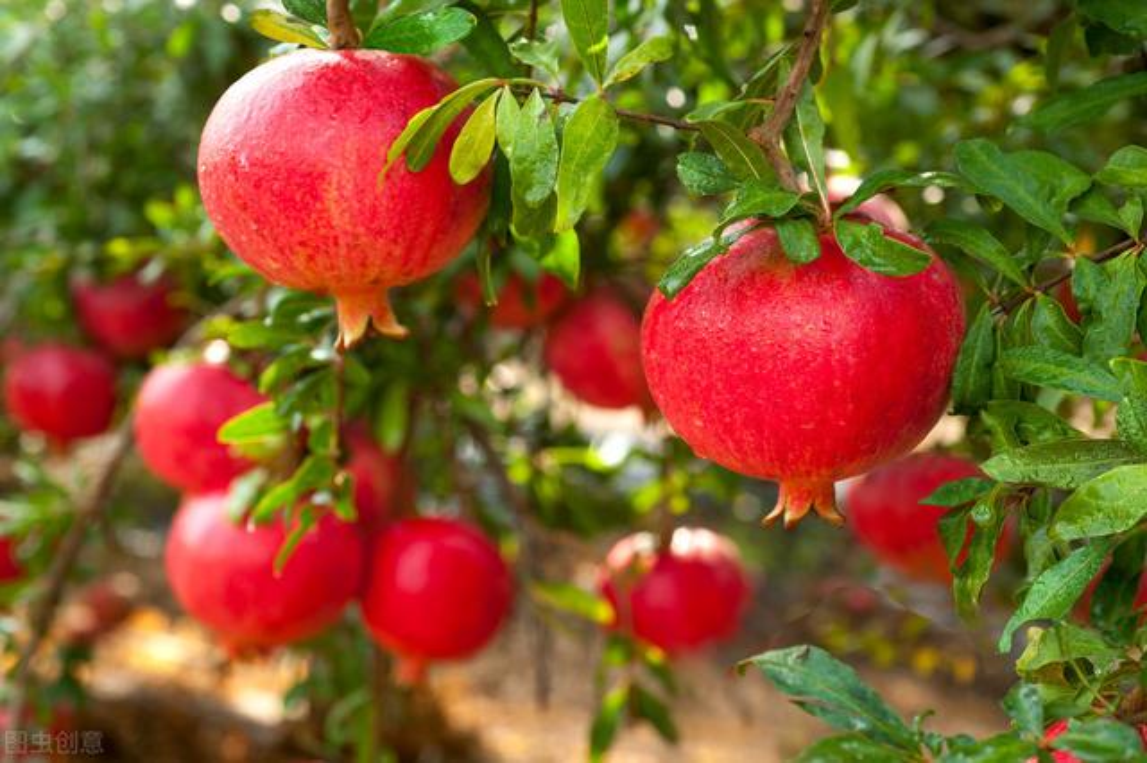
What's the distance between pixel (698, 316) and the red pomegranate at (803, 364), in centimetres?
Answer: About 3.4 cm
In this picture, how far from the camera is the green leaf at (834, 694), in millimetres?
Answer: About 547 mm
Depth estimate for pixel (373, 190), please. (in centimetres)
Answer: About 57.9 cm
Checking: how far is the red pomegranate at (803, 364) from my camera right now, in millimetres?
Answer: About 552 mm
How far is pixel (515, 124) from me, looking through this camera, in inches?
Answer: About 22.1 in
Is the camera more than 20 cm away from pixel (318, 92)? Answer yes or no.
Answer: Yes
